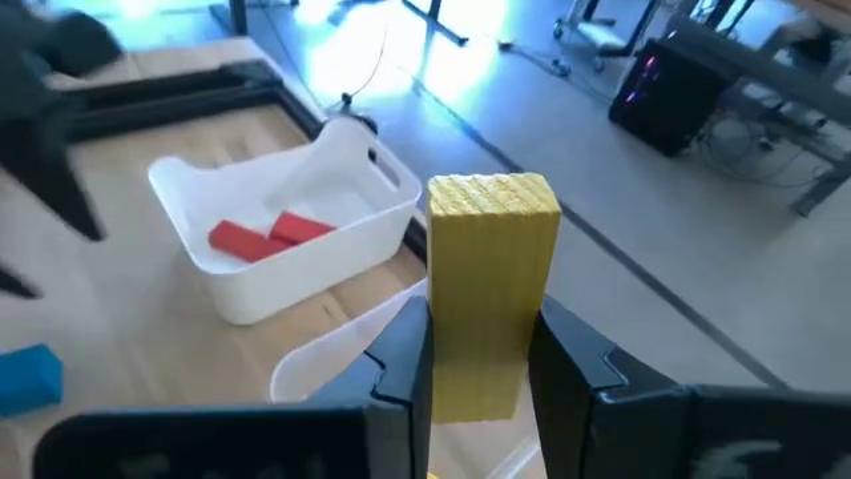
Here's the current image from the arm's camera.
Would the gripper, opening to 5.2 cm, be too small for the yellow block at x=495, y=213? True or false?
false
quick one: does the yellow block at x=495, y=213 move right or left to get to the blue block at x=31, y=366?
left
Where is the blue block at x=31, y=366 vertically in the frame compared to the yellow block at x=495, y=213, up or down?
down
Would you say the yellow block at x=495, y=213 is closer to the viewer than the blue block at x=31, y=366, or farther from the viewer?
closer
